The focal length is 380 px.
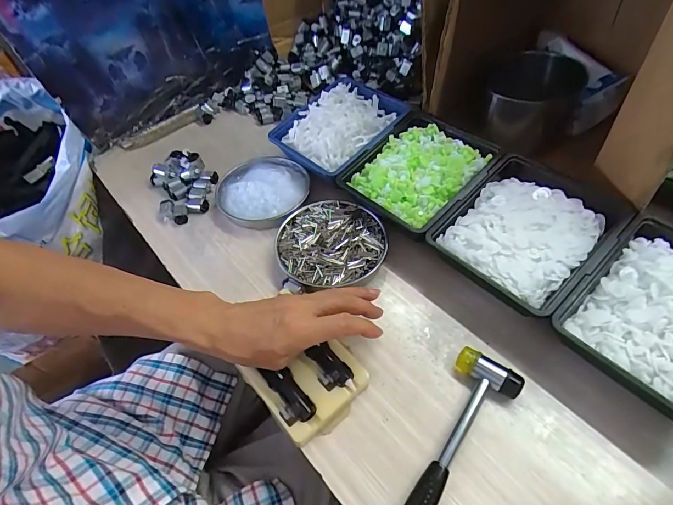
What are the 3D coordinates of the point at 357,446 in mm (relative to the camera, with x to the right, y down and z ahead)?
(19, 176, 346)

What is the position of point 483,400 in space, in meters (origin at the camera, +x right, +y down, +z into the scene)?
(0.138, 0.138, 0.356)

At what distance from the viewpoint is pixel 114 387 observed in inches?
18.43

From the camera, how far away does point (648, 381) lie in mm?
314

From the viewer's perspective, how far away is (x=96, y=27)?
559 mm

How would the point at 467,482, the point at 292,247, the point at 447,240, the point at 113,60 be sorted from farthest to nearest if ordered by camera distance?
the point at 113,60, the point at 292,247, the point at 447,240, the point at 467,482

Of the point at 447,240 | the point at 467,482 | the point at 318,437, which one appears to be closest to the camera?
the point at 467,482

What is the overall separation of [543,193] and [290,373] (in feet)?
1.083

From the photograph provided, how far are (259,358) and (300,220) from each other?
0.697ft

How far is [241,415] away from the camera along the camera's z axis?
21.46 inches

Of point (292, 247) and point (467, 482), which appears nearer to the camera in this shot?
point (467, 482)

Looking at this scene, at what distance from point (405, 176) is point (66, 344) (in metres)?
0.732

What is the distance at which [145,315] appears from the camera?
0.331 metres

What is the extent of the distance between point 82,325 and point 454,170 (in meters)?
0.422

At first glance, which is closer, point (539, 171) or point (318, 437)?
point (318, 437)

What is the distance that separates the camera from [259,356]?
0.333 metres

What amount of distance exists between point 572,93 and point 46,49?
28.79 inches

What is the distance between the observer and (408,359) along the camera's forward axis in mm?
396

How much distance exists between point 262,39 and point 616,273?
26.46 inches

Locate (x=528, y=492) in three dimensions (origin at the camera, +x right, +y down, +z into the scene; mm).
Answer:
(157, 197, 312)

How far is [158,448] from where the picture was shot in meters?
0.411

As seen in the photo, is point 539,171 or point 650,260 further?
point 539,171

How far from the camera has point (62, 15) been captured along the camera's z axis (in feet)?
1.724
